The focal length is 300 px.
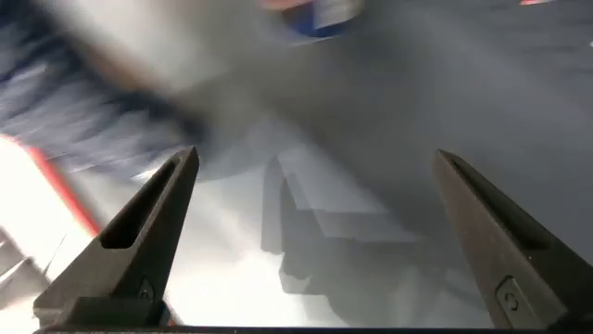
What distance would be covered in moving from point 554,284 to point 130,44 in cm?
30.1

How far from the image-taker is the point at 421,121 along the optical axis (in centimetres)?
21.3

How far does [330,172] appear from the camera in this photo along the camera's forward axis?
0.685ft

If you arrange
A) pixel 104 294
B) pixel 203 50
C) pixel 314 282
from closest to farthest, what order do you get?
pixel 104 294, pixel 314 282, pixel 203 50

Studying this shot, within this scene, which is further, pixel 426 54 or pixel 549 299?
pixel 426 54

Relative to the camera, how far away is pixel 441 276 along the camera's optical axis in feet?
0.61

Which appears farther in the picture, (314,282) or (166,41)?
(166,41)

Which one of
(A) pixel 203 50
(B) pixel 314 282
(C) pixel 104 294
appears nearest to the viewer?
(C) pixel 104 294

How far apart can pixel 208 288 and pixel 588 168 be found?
0.26m

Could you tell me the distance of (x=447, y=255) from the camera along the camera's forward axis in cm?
19.0

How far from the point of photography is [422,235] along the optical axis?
0.19 metres

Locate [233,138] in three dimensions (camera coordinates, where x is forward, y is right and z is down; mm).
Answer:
(222, -46, -20)

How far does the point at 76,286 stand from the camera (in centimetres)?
6.5

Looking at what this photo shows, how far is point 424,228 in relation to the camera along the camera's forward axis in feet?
0.64

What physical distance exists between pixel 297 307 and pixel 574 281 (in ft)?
0.49

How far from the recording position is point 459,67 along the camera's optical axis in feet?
0.73

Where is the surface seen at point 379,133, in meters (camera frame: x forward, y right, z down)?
(0.213, 0.059, -0.023)

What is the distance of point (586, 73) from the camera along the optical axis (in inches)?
8.24

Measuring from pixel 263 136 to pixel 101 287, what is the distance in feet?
0.54

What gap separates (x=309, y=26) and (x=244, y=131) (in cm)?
9.6

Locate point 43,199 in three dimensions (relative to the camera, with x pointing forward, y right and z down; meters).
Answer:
(0.229, -0.194, 0.026)

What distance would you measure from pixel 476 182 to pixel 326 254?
117 millimetres

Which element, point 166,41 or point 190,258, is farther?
point 166,41
